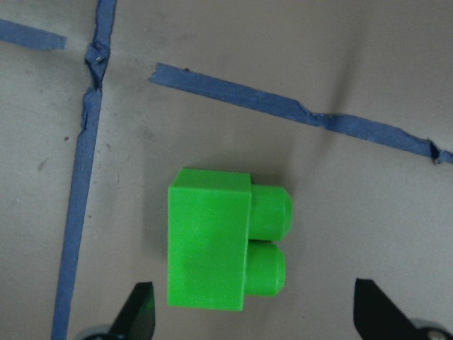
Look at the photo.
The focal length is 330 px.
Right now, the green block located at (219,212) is 4.3cm from the gripper tips.
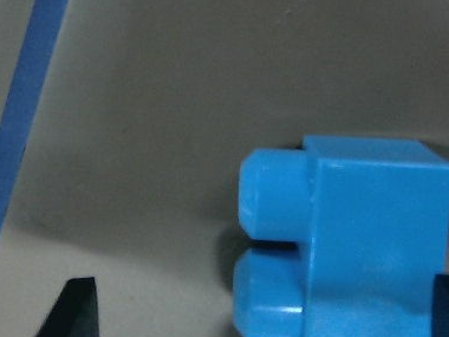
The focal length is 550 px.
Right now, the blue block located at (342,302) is 2.2cm from the gripper tips.
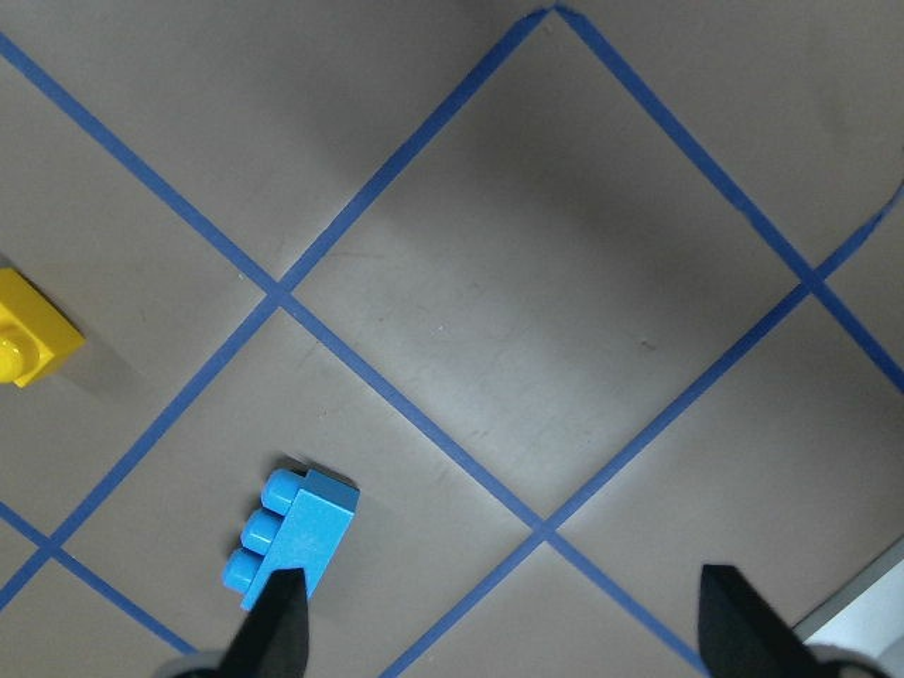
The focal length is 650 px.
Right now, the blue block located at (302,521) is 27.2cm from the gripper tips.
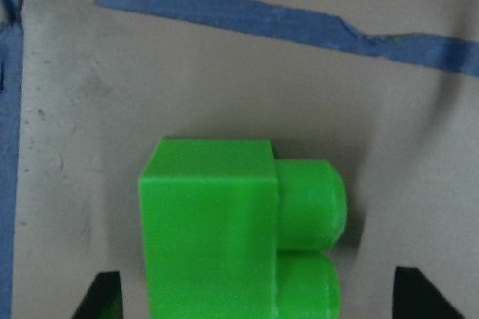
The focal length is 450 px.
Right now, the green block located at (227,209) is 5.1cm from the gripper tips.
